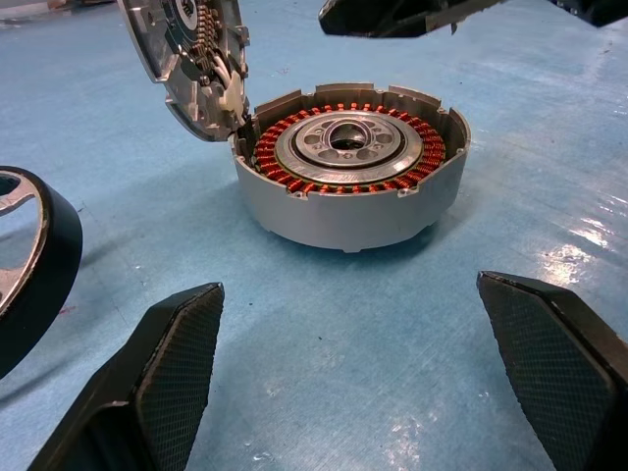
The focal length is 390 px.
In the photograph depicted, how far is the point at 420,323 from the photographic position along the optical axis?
12.9 centimetres

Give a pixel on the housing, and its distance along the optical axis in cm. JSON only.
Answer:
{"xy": [349, 162], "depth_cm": 14.8}

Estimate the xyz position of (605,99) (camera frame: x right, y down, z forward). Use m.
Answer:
(0.186, -0.090, 0.244)

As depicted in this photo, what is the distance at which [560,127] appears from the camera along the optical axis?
0.221 meters

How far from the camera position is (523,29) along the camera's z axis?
35.2cm

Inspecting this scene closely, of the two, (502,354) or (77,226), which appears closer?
(502,354)

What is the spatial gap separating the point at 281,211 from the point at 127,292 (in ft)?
0.214

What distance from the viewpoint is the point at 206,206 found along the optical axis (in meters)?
0.180

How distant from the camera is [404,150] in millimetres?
154

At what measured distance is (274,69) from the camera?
0.973ft

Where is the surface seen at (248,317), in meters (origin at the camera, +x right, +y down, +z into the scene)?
(-0.023, 0.027, 0.133)

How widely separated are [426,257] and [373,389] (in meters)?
0.059

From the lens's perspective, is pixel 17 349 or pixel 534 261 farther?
pixel 534 261

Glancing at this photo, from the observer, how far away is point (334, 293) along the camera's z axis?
0.459ft

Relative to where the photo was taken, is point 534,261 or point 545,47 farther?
point 545,47

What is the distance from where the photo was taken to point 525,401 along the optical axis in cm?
8.3

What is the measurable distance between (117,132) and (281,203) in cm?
15.9

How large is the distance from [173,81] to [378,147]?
0.265 ft
